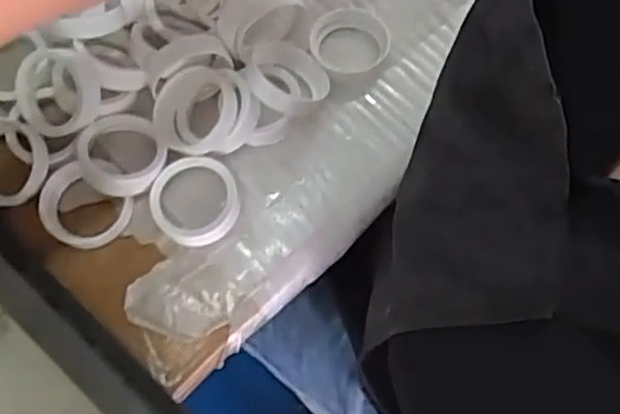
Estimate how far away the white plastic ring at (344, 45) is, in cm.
48.1
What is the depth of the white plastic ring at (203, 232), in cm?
43.2
